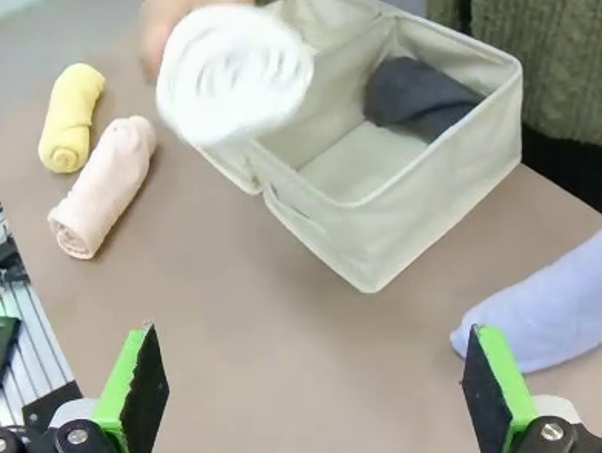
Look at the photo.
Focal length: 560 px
* **closer to camera (the folded light blue towel at pixel 579,291 vs pixel 354,227):** The folded light blue towel at pixel 579,291
* **the folded light blue towel at pixel 579,291 to the dark grey towel at pixel 425,97 dist:** 33.2 cm
* **which nearer the dark grey towel at pixel 425,97 vs pixel 43,116:** The dark grey towel at pixel 425,97
